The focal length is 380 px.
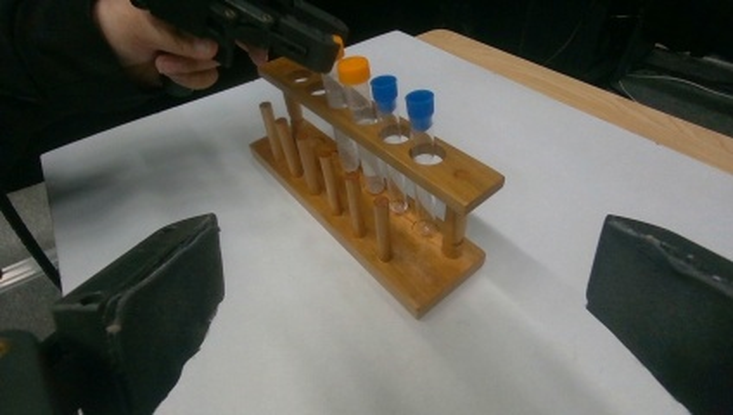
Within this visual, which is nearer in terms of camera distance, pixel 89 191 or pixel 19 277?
pixel 89 191

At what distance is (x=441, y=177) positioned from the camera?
8.56 inches

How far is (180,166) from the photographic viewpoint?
384 millimetres

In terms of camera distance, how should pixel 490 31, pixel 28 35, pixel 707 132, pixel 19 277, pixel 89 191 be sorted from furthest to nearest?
pixel 490 31
pixel 19 277
pixel 707 132
pixel 89 191
pixel 28 35

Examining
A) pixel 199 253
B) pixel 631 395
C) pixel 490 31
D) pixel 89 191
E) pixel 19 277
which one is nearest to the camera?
pixel 199 253

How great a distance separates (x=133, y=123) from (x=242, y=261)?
0.282m

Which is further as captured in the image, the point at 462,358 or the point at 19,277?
the point at 19,277

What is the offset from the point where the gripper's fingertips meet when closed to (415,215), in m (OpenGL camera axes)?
(0.030, 0.000, -0.182)

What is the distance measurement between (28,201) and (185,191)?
1.319m

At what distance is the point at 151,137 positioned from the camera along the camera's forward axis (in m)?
0.428

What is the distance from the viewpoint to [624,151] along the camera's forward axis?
0.354 m

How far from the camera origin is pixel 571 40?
1343mm

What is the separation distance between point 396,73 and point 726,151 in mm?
364

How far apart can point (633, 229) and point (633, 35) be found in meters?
1.659

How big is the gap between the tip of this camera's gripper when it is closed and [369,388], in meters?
0.147

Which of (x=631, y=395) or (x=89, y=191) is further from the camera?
(x=89, y=191)

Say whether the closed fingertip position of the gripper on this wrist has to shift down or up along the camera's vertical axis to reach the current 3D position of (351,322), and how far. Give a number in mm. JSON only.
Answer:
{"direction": "down", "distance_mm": 70}

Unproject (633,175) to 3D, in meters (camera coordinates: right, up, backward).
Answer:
(0.238, 0.028, -0.331)

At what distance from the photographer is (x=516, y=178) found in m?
0.338

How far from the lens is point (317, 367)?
0.230 m

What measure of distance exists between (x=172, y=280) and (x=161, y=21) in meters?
0.240

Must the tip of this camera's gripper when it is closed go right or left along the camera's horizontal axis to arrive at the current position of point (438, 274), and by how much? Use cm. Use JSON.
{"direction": "right", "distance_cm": 4.0}

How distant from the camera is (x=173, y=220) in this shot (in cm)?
33.0

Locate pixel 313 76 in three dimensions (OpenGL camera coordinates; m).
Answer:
(-0.044, 0.109, -0.315)

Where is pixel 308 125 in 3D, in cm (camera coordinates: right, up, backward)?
(-6.0, 8.5, -39.2)

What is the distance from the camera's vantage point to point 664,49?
5.764 feet

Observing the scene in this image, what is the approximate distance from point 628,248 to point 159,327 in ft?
0.290
